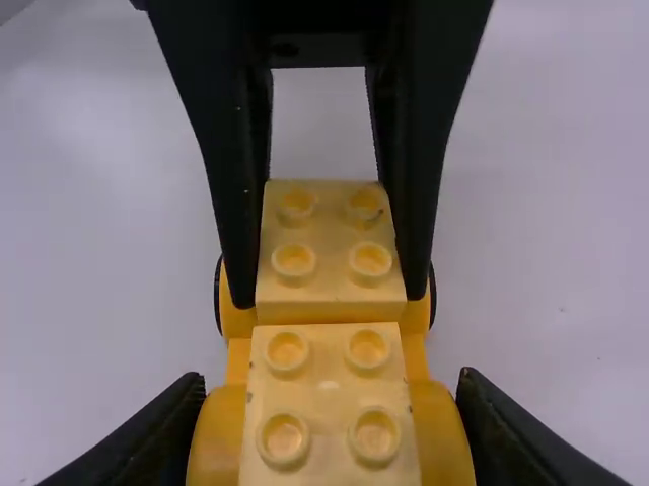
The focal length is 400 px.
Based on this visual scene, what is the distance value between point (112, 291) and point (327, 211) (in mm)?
91

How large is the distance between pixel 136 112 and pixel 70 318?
0.13 m

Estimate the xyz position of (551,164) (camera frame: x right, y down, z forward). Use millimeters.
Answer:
(101, -37, 177)

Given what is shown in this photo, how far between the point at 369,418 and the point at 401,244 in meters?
0.04

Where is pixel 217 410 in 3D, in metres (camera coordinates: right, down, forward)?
(-0.022, 0.033, 0.080)

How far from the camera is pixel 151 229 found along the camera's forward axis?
159 millimetres

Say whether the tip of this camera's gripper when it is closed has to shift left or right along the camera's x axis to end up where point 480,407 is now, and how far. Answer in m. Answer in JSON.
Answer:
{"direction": "right", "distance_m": 0.029}

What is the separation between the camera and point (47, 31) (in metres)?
0.28

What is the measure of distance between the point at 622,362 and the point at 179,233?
0.16 meters

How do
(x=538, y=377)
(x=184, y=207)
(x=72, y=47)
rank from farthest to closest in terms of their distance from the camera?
(x=72, y=47)
(x=184, y=207)
(x=538, y=377)

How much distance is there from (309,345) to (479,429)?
37 millimetres

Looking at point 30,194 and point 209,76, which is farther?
point 30,194

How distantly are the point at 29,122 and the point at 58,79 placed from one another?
46 millimetres

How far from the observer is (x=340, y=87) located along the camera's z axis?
0.22m

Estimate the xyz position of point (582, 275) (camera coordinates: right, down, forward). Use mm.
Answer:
(90, 10, 139)

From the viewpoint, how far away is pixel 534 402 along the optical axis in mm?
112

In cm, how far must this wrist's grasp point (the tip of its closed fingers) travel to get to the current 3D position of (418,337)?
2.7

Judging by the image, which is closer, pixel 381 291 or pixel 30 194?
pixel 381 291

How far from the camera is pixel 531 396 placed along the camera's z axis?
113 mm

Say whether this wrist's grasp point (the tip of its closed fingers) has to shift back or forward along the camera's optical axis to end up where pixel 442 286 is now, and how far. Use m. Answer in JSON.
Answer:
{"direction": "forward", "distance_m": 0.043}

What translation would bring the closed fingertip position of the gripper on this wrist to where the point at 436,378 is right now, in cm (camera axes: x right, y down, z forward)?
(3.2, 0.4, 2.2)

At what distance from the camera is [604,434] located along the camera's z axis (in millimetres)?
106

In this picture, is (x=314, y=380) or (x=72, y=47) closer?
(x=314, y=380)

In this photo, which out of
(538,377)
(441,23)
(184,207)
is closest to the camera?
(441,23)

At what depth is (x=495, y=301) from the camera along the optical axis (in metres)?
0.13

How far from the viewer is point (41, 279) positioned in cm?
14.5

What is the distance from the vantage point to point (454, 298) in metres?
0.13
